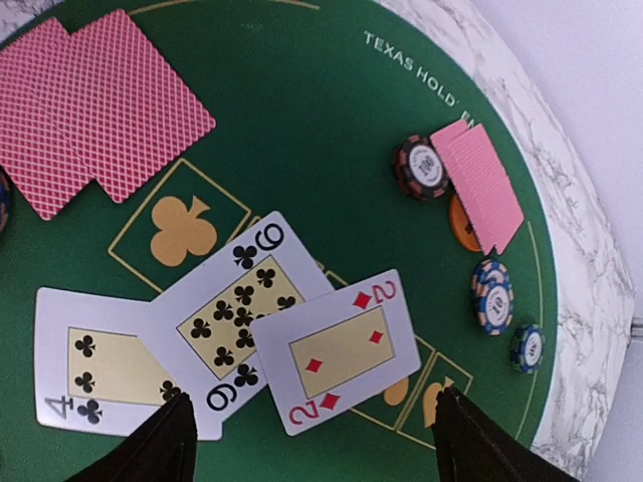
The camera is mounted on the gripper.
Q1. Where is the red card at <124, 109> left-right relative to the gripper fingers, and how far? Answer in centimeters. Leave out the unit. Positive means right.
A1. -8.8

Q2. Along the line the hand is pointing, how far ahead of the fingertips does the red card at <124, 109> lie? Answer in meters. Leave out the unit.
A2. 0.088

